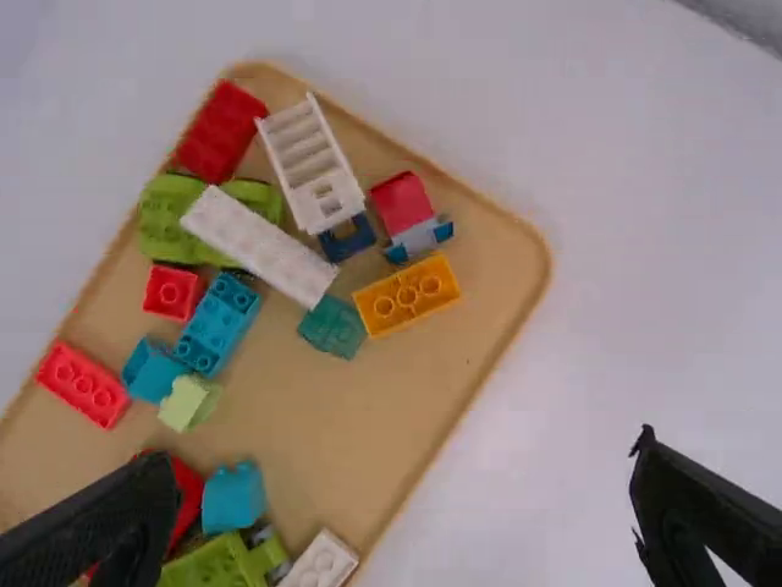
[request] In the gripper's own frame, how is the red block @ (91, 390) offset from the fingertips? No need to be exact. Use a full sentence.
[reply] The fingertips will meet the red block @ (91, 390) after a gripper-frame move of 8 in left, 5 in down and 8 in forward.
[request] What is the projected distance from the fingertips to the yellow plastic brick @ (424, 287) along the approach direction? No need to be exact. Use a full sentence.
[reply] Along the tool axis, the yellow plastic brick @ (424, 287) sits beyond the tool tip by 8 in.
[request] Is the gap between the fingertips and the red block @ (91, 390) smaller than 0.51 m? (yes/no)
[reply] Yes.
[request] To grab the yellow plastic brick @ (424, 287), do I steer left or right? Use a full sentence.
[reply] To reach the yellow plastic brick @ (424, 287), the hand has to go right.
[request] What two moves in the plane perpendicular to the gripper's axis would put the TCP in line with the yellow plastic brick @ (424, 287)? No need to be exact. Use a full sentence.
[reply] The alignment correction needed for the yellow plastic brick @ (424, 287) in the gripper's own frame is 1 in right and 2 in down.
